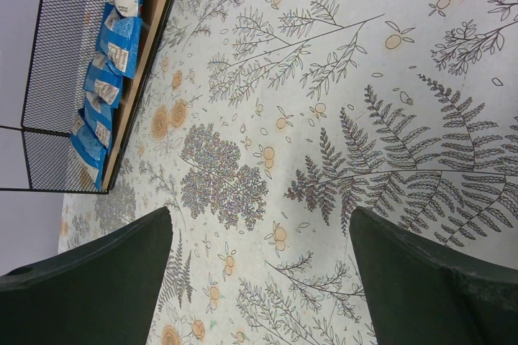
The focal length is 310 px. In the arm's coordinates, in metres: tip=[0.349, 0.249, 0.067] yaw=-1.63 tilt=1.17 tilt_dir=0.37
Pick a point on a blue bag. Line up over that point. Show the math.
Blue bag: at (118, 39)
Going straight down, the gripper lands at: (331, 213)
Gap right in the picture ≈ -0.243 m
Gap up in the picture ≈ 0.197 m
Picture right, in the arm's axes = (cos(yaw), sin(yaw)) = (cos(-1.63), sin(-1.63)) = (-0.059, -0.998)
Picture up, in the arm's axes = (-sin(yaw), cos(yaw)) = (0.998, -0.059)
Move = gap right × picture right + gap up × picture up = -0.243 × (-0.059, -0.998) + 0.197 × (0.998, -0.059) = (0.211, 0.231) m
New position = tip + move = (0.349, 0.249) + (0.211, 0.231) = (0.560, 0.480) m
Distance to move = √(0.211² + 0.231²) = 0.313 m
Lined up already (within 0.02 m)? 0.313 ≥ 0.02, so no
